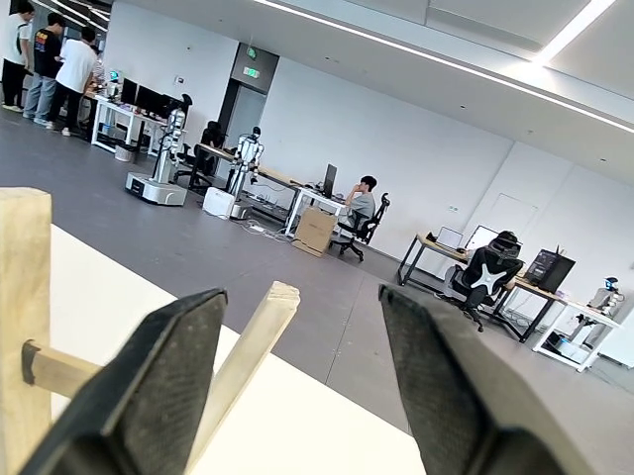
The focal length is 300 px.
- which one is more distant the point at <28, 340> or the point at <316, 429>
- the point at <316, 429>
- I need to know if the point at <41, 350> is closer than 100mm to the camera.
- no
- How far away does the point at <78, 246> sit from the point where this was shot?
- 507mm
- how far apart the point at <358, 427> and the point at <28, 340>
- 343mm
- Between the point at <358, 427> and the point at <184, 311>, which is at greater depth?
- the point at <358, 427>
